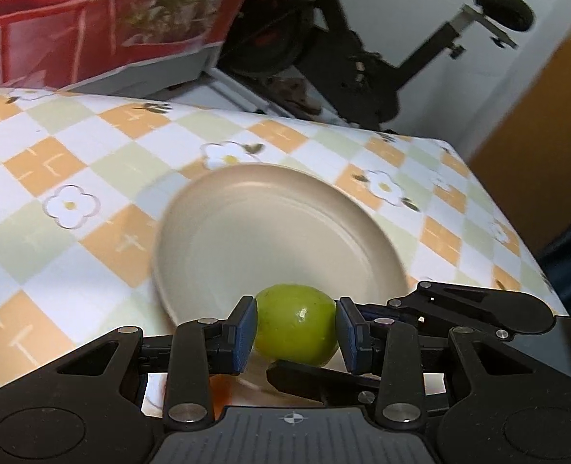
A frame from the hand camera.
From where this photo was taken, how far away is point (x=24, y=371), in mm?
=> about 158 mm
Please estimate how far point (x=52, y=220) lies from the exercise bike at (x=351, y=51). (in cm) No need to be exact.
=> about 103 cm
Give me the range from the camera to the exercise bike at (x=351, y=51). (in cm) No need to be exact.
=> about 101 cm
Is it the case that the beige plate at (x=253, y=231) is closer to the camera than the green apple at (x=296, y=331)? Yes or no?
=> no
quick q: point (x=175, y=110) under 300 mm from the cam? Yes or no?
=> no
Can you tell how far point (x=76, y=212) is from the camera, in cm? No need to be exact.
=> about 24 cm
